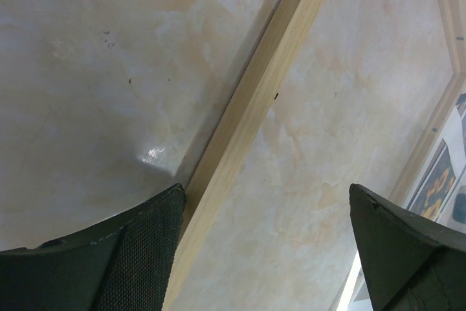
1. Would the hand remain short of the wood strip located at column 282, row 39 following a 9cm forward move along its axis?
No.
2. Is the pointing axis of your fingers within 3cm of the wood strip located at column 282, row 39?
No.
